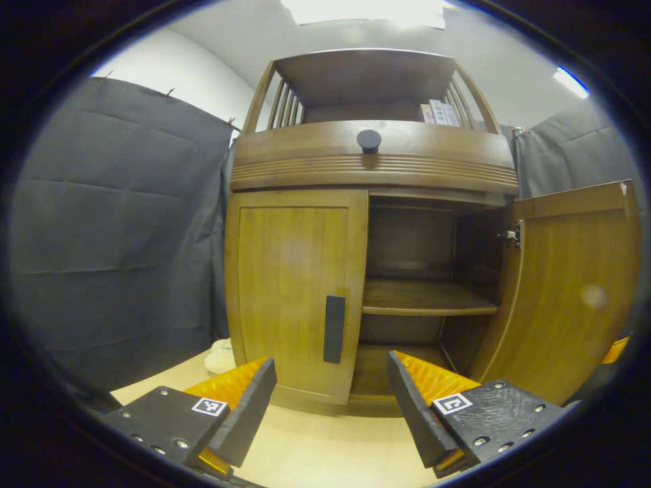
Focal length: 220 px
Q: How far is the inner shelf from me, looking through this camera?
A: 37.2 centimetres
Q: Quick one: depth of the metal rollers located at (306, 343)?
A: no metal rollers in this image
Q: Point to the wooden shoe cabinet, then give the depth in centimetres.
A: (365, 169), 37.3 centimetres
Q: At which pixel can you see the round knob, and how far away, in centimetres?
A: (369, 139), 33.2 centimetres
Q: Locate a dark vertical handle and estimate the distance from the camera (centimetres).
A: (334, 329), 36.6 centimetres
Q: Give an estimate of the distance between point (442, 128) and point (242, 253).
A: 51.1 centimetres
